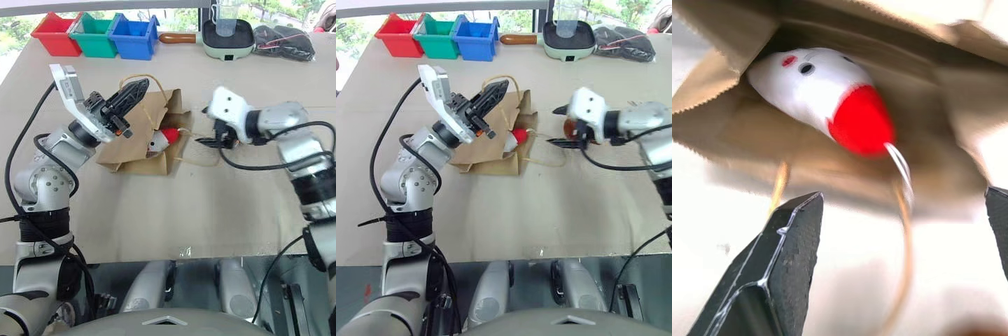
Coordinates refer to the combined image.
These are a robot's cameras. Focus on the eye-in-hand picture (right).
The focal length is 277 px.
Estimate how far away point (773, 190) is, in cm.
16.2
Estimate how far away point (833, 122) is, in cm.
14.9
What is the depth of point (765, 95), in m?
0.168
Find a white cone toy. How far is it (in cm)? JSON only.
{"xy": [822, 95], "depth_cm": 15.0}
